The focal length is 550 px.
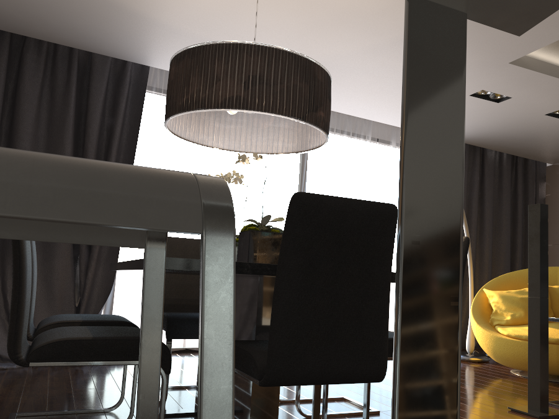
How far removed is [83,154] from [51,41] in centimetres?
92

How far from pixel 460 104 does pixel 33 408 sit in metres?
3.00

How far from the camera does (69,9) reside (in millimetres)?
3943

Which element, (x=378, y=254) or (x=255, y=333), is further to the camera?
(x=255, y=333)

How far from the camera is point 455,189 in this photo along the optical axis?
478mm

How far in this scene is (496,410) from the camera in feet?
10.5

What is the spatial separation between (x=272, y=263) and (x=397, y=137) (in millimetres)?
4723

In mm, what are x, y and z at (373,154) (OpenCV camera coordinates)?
(1126, -656, 6444)

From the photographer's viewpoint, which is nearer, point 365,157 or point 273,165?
point 273,165

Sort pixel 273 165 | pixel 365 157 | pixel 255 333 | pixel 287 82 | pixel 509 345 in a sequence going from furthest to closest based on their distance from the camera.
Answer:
pixel 365 157 → pixel 273 165 → pixel 509 345 → pixel 287 82 → pixel 255 333

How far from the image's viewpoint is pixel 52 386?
3477 mm

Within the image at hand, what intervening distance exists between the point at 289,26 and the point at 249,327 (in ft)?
7.93

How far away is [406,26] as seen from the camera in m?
0.48

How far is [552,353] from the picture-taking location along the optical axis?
4.23m

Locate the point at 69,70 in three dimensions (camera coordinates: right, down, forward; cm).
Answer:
(-175, -117, 479)

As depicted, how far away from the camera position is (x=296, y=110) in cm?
241

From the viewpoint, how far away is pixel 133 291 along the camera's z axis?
5.09 m

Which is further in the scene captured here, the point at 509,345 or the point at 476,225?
the point at 476,225

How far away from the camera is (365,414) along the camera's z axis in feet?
7.26

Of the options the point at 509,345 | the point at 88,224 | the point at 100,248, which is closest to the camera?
the point at 88,224

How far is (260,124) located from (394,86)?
265 centimetres

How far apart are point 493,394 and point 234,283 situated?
3.75 metres

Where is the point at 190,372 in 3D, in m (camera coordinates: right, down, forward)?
(-0.66, 1.22, 4.17)
